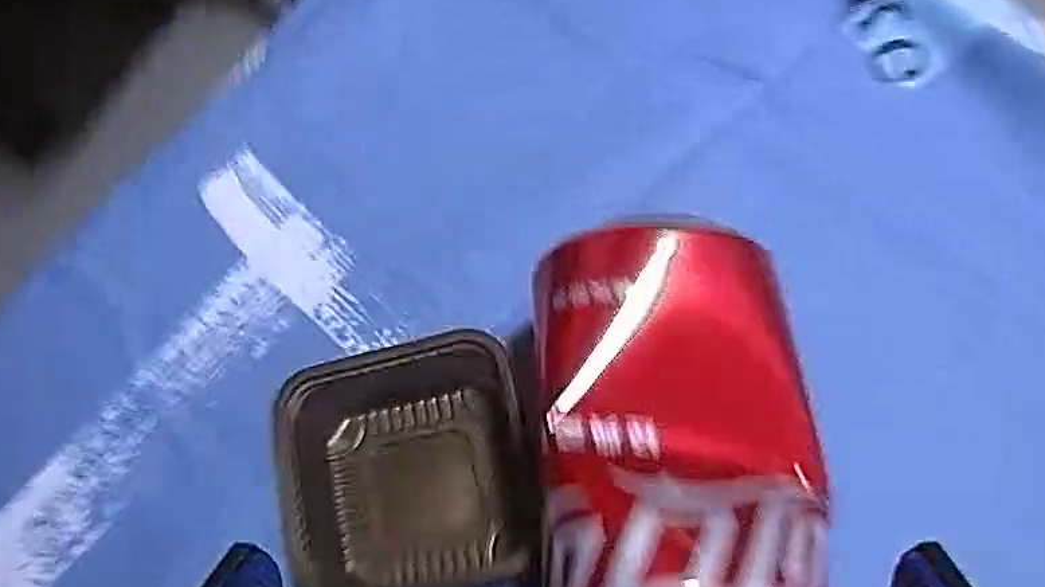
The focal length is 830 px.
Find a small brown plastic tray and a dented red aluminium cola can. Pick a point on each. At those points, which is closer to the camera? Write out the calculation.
Small brown plastic tray: pixel (402, 446), depth ≈ 22.3 cm
Dented red aluminium cola can: pixel (685, 482), depth ≈ 16.5 cm
Depths: 16.5 < 22.3
Closer: dented red aluminium cola can
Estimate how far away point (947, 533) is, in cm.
21.3
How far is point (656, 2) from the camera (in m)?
0.304
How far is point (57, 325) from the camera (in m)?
0.276
